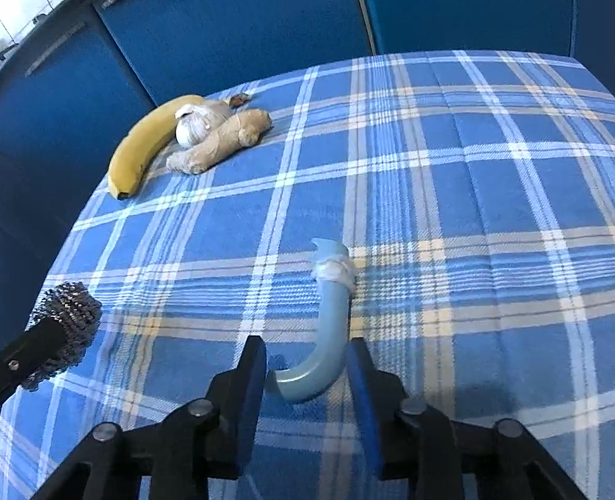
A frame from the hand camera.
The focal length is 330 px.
distance from camera to the surface at 303,457	11.0 centimetres
camera-to-surface at 231,61 distance	44.1 centimetres
camera range to the surface at 342,127	22.3 centimetres
3D dist the surface at 303,457 to the surface at 165,382	8.3 centimetres
the surface at 85,329 camera distance	14.5 centimetres
the surface at 62,395 vs the surface at 308,53 nearer	the surface at 62,395
estimated depth of the surface at 165,382	14.8 centimetres
